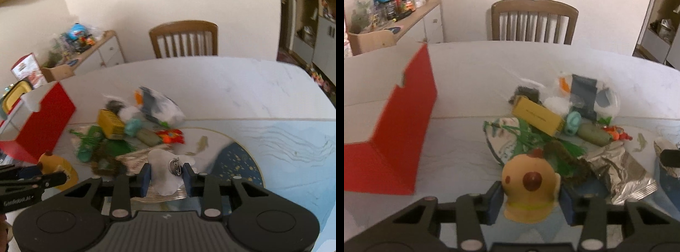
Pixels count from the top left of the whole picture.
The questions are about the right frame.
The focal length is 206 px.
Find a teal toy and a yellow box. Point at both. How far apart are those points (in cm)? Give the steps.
Teal toy: pixel (573, 121), depth ≈ 28.8 cm
Yellow box: pixel (537, 116), depth ≈ 27.5 cm
Difference in the image plane ≈ 5.1 cm
Depth difference = 28.8 - 27.5 = 1.3 cm
Straight-line distance = √(difference in the image plane² + depth difference²) = √(5.1² + 1.3²) = 5.3 cm
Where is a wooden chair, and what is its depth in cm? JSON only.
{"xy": [534, 6], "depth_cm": 86.0}
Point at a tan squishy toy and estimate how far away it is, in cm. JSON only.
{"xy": [528, 184], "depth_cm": 12.6}
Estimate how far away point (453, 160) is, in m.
0.267
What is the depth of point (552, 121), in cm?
27.0
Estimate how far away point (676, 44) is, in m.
2.004
